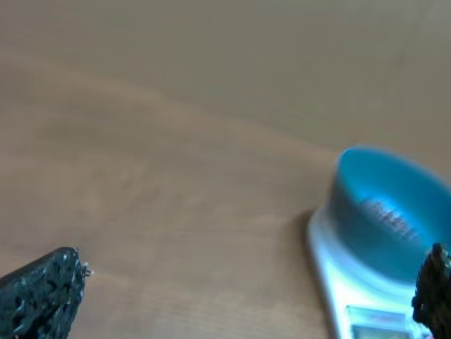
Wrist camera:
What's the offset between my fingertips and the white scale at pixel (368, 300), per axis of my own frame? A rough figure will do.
104 millimeters to the right / 203 millimeters down / 161 millimeters forward.
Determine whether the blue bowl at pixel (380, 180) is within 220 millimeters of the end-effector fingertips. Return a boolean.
False
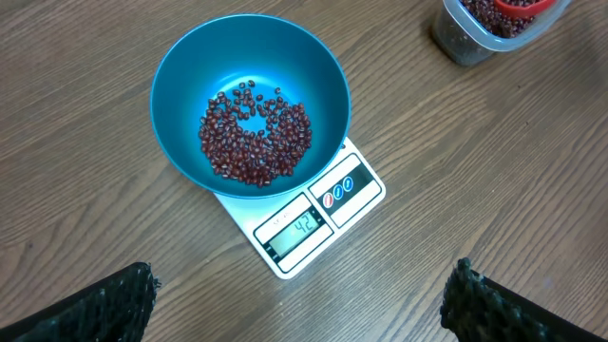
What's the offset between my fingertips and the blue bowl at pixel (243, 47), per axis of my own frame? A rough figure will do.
61 millimeters to the left / 48 millimeters up / 257 millimeters forward.
